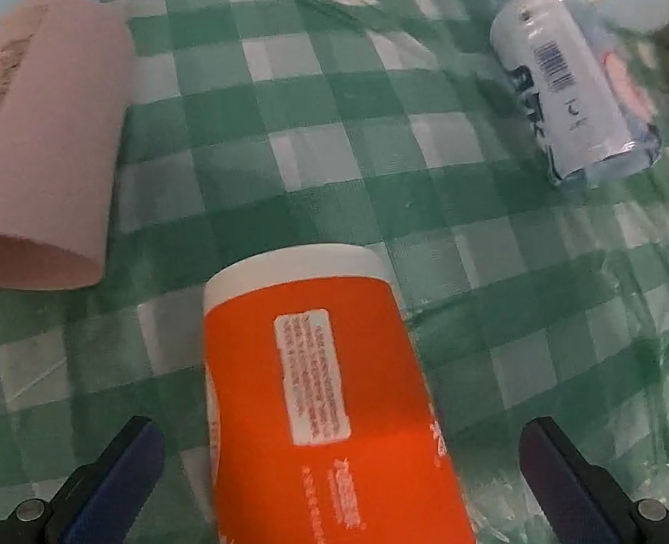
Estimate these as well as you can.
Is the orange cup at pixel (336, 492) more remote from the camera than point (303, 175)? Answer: no
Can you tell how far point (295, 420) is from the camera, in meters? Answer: Approximately 0.10 meters.
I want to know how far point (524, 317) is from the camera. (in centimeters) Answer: Depth: 19 centimeters.
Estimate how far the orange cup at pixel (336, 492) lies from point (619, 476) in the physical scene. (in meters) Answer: Estimated: 0.21 meters.
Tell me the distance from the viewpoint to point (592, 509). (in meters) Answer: Around 0.06 meters.
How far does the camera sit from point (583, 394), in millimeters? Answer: 195 millimeters.
